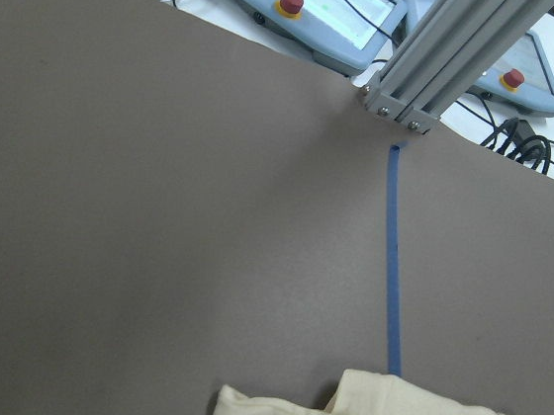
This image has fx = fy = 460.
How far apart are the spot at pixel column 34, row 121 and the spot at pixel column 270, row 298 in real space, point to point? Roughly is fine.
Around 0.18 metres.
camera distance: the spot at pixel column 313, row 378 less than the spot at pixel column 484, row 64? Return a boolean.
True
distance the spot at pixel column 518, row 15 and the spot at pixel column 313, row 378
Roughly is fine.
Around 0.29 metres.
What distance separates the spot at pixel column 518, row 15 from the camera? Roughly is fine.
Around 0.34 metres.
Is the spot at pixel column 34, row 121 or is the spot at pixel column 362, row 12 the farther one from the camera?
The spot at pixel column 362, row 12.
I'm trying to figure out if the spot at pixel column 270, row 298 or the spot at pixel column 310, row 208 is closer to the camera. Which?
The spot at pixel column 270, row 298.
